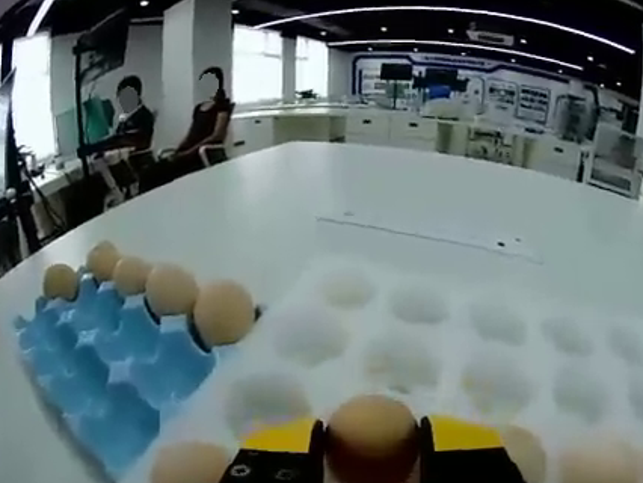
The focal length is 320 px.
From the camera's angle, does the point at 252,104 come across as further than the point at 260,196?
Yes

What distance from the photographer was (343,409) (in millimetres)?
107

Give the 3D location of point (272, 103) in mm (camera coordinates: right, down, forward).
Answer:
(-1044, -2742, 5888)

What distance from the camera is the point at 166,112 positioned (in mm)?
3914

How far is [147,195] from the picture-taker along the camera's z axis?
0.62 metres

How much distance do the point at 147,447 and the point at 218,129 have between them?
2.37 metres

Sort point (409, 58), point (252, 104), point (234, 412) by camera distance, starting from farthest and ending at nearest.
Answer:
point (409, 58) > point (252, 104) > point (234, 412)

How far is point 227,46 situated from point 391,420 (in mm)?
5030

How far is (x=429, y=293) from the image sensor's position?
21.0cm

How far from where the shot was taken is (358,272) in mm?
238

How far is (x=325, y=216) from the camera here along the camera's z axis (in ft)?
1.43

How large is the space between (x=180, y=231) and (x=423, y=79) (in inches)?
229.03

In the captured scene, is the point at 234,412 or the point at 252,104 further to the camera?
the point at 252,104

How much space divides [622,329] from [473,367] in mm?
137

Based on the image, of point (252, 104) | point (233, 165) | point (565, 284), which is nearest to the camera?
point (565, 284)

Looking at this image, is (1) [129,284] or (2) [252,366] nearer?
(2) [252,366]

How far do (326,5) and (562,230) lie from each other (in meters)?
5.96

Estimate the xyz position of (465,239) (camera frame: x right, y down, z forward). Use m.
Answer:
(0.174, -0.005, 0.359)

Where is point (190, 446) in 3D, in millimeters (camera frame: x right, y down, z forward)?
(-53, 75, 96)

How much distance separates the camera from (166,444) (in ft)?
0.36

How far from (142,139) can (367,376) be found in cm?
262.8

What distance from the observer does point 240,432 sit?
12.3 cm

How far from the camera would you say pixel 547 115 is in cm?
509.3
